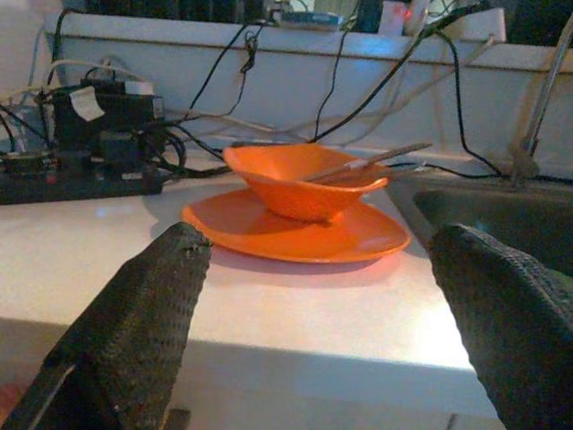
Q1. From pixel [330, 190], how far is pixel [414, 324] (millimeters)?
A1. 140 millimeters or so.

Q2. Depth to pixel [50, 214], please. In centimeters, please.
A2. It's roughly 41.3 centimeters from the lens.

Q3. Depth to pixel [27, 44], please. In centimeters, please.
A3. 63.3 centimeters from the camera.

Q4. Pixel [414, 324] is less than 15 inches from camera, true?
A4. yep

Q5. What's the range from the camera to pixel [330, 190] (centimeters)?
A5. Estimated at 34.5 centimeters.

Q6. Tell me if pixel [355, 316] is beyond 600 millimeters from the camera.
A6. nope

